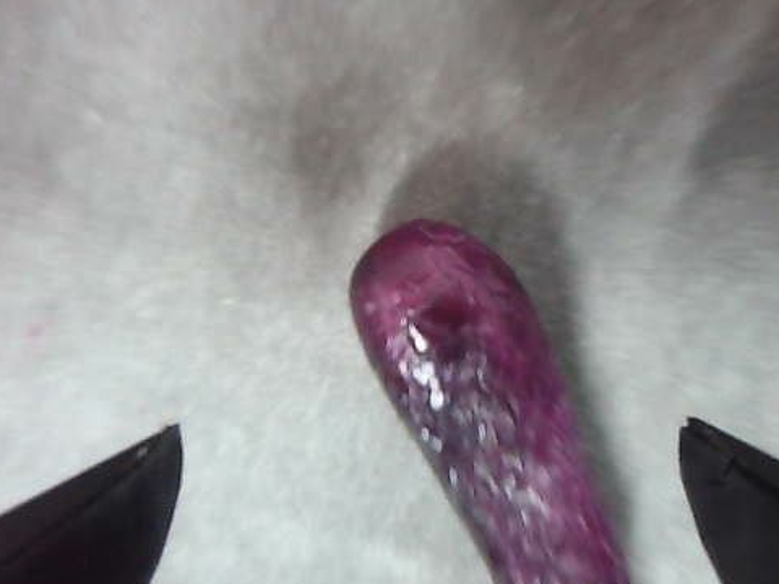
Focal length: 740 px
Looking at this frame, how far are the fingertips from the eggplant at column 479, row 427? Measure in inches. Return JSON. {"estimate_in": 1.2}
